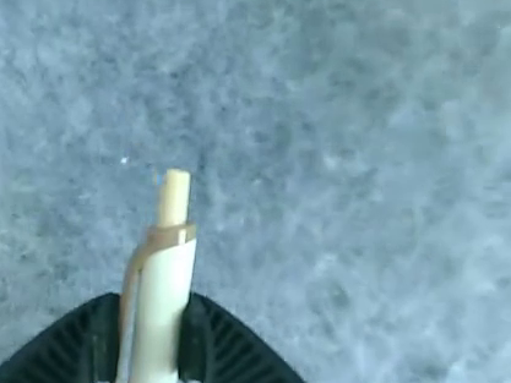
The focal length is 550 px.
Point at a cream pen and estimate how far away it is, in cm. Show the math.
Location: (161, 279)
Endpoints: (119, 329), (179, 337)
Span in pixels = √((179 − 119)² + (337 − 329)²) = 61 px
Actual span ≈ 1.4 cm
Distance = focal length × actual span ÷ span in pixels = 550 × 1.4 ÷ 61 = 12.6 cm
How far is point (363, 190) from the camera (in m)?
0.142
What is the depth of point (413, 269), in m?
0.146
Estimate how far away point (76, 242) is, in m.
0.145
